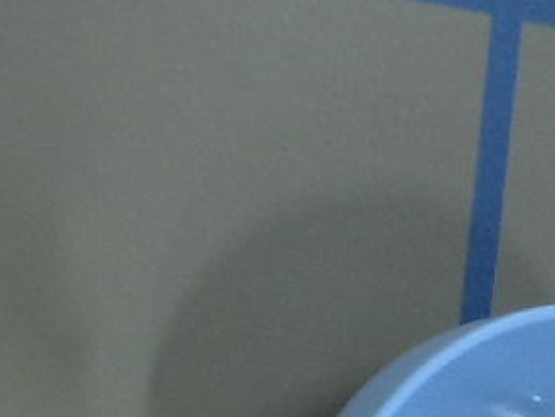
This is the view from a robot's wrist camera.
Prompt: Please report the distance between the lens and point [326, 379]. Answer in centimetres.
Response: 26.4

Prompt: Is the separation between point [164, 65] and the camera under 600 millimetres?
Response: Yes

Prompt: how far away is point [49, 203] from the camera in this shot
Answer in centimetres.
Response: 23.6

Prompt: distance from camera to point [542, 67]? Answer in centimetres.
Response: 29.1

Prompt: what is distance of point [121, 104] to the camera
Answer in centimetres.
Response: 24.4

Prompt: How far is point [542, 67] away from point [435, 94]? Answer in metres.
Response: 0.037

